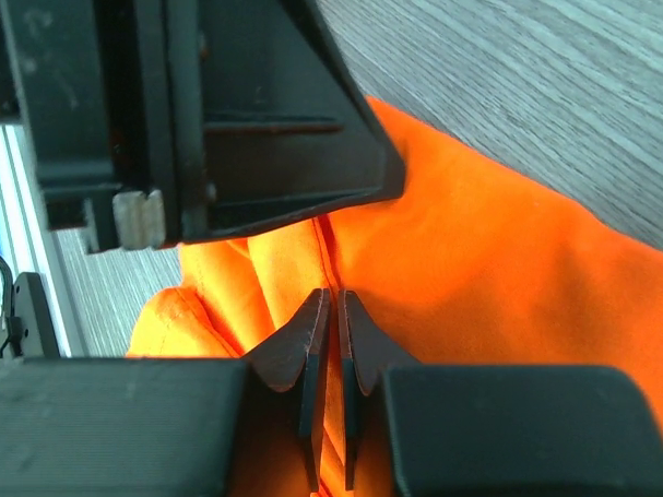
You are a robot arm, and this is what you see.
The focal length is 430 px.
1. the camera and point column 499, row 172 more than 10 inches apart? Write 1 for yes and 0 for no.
0
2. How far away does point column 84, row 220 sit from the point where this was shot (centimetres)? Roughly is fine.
6 centimetres
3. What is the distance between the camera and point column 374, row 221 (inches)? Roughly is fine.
6 inches
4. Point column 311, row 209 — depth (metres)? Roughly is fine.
0.12 metres
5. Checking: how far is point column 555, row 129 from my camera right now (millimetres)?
122 millimetres
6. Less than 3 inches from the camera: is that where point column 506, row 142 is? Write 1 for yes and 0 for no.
0
